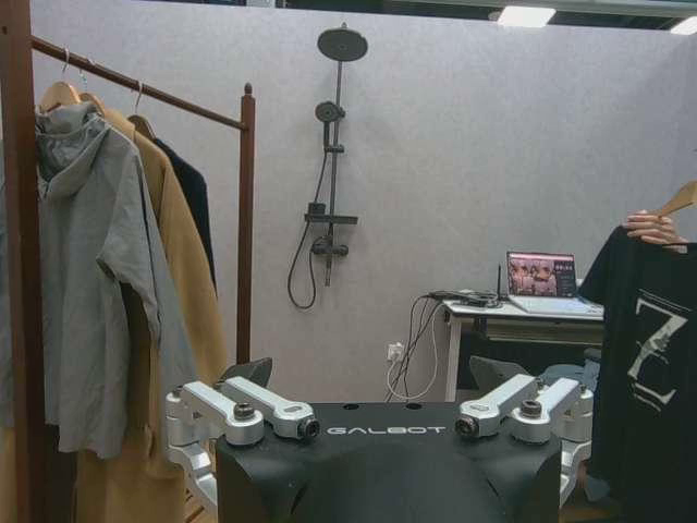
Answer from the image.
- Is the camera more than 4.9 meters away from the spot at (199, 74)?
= No
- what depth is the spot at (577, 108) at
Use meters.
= 2.26
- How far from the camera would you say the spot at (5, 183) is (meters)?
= 0.82
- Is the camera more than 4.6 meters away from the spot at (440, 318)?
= No
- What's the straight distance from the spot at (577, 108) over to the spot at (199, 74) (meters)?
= 2.01
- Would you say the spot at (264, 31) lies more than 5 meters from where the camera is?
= No
